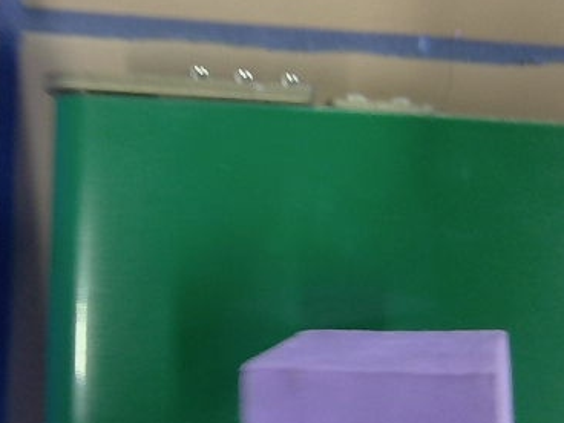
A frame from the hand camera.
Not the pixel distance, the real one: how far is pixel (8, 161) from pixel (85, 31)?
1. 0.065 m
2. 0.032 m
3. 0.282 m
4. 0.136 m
1
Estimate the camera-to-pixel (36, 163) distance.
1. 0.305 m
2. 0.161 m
1
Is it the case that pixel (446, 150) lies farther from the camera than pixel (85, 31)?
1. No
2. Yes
1
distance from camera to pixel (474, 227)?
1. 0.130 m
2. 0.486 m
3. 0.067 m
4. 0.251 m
4
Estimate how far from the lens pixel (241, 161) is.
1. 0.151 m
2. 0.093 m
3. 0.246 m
3
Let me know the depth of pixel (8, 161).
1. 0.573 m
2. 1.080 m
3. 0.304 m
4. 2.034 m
3
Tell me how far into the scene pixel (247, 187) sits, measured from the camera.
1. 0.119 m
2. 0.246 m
2
